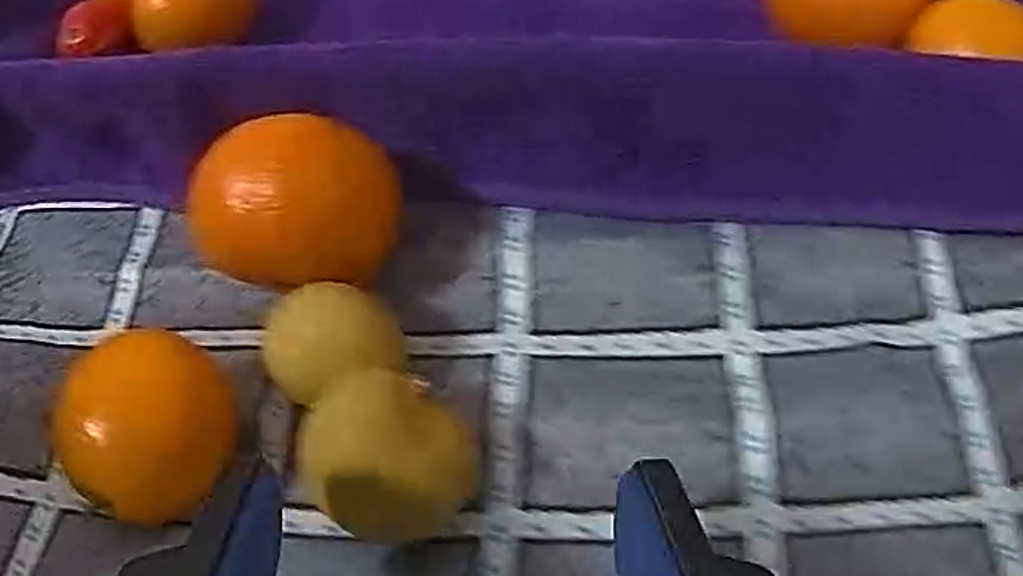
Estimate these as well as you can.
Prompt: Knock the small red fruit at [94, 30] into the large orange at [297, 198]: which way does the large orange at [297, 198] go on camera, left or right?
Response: right

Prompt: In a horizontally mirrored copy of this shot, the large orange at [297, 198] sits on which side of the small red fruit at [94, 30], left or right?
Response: left

